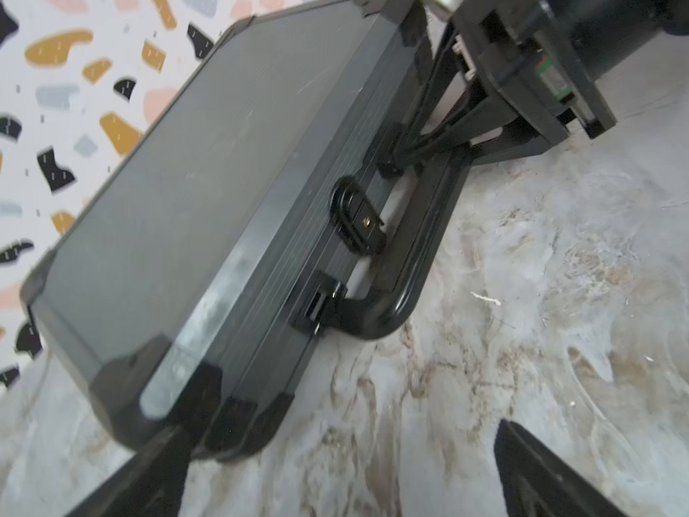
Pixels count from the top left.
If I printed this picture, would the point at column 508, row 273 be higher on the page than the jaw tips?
yes
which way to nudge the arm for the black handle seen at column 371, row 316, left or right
right
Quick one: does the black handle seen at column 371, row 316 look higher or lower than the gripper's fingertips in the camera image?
higher
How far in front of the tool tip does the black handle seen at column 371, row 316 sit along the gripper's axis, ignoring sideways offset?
8 cm
